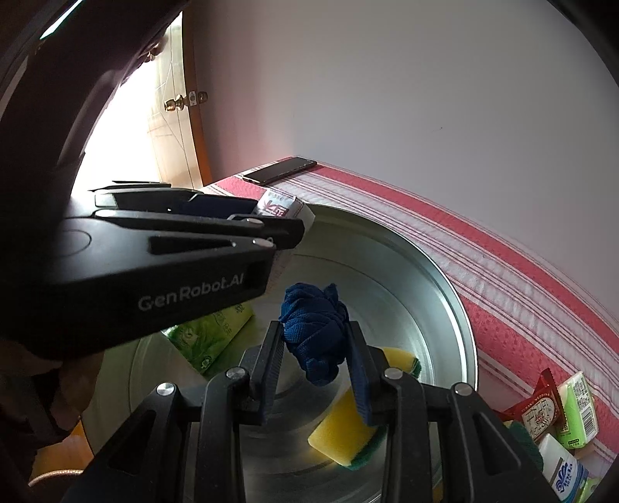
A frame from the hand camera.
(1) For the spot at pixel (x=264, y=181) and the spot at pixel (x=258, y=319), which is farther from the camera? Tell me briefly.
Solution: the spot at pixel (x=264, y=181)
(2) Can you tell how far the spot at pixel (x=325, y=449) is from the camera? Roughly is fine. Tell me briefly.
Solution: Maybe 9 cm.
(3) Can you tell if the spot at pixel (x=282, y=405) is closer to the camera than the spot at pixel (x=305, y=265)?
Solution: Yes
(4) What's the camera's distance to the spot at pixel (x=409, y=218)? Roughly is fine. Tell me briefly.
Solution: Somewhere near 33 cm.
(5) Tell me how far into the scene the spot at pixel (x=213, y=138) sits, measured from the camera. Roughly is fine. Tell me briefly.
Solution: Maybe 80 cm.
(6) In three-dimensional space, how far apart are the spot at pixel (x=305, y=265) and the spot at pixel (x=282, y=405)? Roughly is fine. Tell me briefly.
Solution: approx 12 cm
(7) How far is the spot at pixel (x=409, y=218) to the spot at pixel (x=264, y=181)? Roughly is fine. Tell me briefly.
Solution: The distance is about 26 cm.
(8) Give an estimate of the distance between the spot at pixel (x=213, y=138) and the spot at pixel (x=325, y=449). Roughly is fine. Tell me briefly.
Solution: My estimate is 101 cm.
